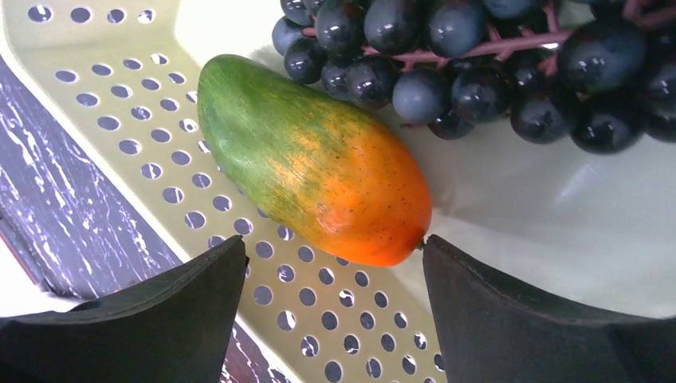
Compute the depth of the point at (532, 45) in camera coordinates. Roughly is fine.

about 99 mm

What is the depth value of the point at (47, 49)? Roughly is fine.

about 151 mm

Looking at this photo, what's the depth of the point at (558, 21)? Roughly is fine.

about 96 mm

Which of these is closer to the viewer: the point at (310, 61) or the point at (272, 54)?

the point at (310, 61)

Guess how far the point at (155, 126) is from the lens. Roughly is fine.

about 164 mm

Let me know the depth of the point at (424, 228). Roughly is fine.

about 142 mm

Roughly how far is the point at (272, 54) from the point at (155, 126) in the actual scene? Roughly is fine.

about 67 mm

